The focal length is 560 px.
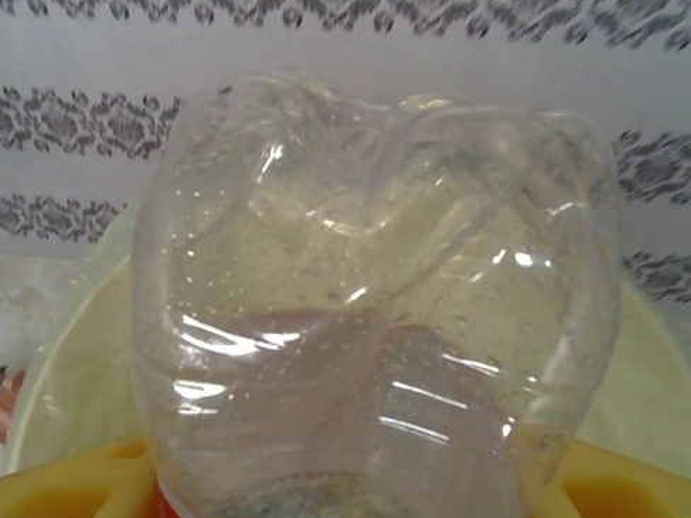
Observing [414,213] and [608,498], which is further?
[414,213]

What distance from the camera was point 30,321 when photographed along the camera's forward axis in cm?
57.6

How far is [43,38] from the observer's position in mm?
391

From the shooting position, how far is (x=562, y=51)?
35.1 cm

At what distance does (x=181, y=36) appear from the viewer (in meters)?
0.376

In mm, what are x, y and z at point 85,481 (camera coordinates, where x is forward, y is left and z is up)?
(71, 33, -29)

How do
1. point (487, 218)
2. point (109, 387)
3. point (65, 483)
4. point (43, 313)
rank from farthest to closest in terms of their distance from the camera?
point (43, 313) > point (109, 387) > point (487, 218) > point (65, 483)

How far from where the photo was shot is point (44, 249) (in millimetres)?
615

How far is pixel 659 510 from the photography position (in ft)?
0.216

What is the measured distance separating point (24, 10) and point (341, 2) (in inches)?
8.86

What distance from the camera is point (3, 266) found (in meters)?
0.618

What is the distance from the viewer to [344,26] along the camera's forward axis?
1.168 ft

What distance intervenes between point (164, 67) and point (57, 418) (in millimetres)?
272

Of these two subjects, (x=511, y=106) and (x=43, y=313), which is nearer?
(x=511, y=106)

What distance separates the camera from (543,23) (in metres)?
0.338

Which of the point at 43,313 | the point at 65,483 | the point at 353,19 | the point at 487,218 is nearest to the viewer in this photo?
the point at 65,483

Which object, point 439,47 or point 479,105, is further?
point 479,105

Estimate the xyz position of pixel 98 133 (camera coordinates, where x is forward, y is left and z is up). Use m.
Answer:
(0.461, 0.210, 0.106)

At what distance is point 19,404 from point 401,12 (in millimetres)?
297

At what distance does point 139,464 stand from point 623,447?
23.7cm

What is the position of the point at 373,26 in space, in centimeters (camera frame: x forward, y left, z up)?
(35.4, -1.8, 15.0)

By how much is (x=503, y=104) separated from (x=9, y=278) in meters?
0.550

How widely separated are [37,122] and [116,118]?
2.99 inches
